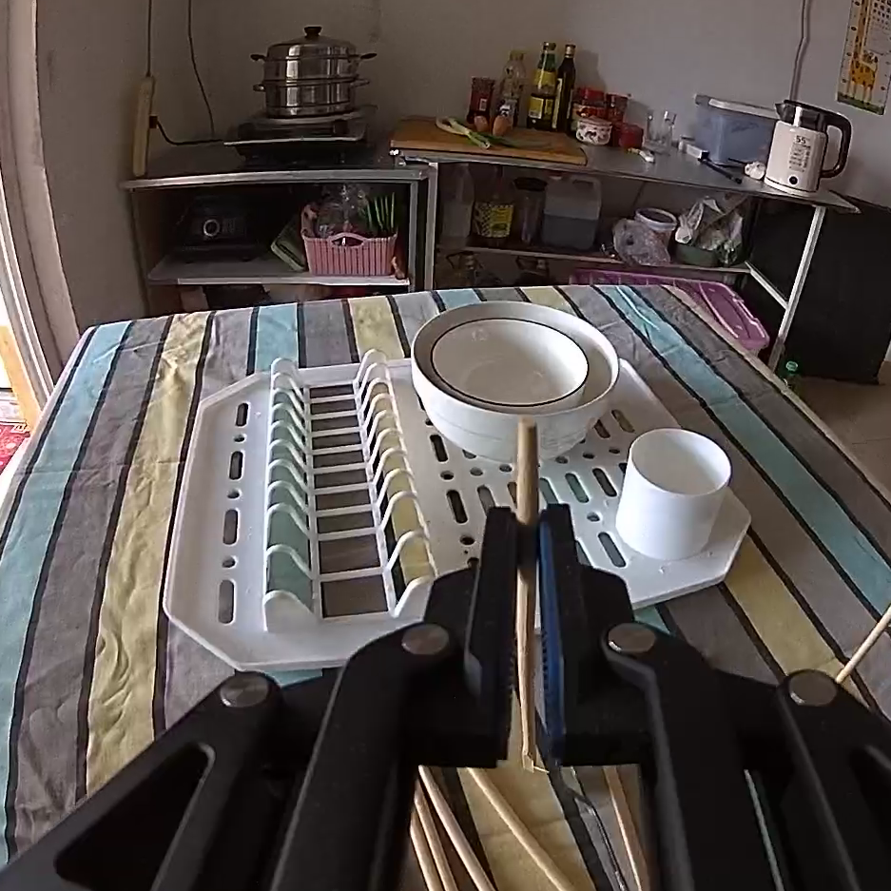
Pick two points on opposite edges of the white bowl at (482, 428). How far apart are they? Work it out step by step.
Physical size: about 14.8 cm
Opposite edges: (413, 381), (616, 381)
Size in pixels = 616 - 413 = 203 px
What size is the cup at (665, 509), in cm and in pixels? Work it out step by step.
Physical size: about 8.9 cm
Opposite edges: (650, 558), (689, 432)
Size in pixels = sqrt((689 - 650)^2 + (558 - 432)^2) = 132 px
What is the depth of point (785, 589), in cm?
36.2
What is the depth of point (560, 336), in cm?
46.7
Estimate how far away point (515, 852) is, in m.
0.209
